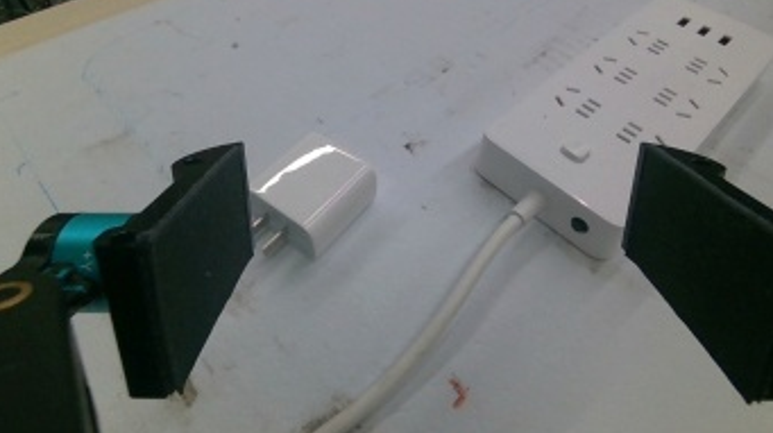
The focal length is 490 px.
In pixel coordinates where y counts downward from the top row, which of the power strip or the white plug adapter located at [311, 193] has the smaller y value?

the power strip

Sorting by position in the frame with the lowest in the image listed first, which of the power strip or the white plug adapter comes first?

the white plug adapter

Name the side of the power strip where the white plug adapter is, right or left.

left

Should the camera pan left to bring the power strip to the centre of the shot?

no

